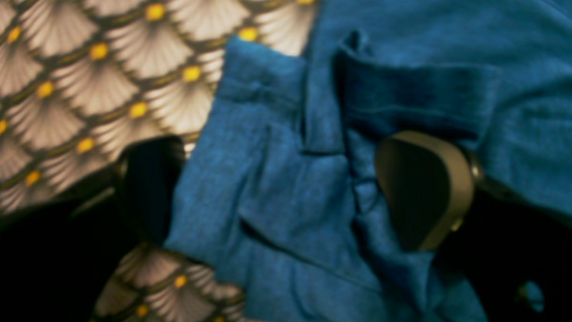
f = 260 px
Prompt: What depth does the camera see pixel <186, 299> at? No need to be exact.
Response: ~5 inches

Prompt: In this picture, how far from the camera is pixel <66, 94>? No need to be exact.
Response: ~5 inches

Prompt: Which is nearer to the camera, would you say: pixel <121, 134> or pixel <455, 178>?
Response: Pixel <455, 178>

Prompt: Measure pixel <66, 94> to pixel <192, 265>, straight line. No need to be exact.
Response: ~4 inches

